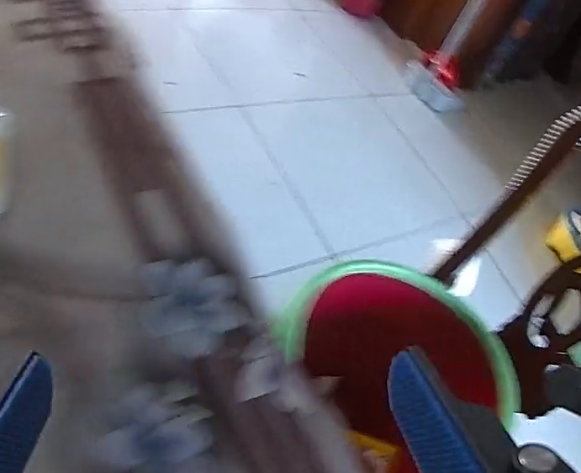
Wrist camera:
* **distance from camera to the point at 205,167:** 55.6 in
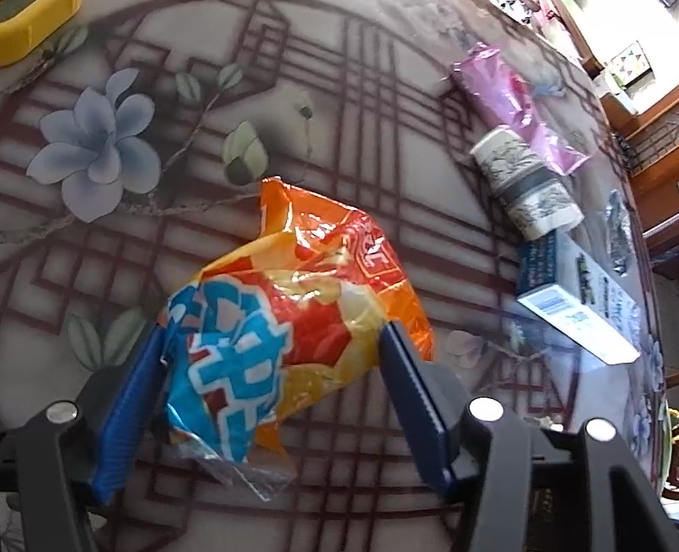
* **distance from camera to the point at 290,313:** 4.5 in
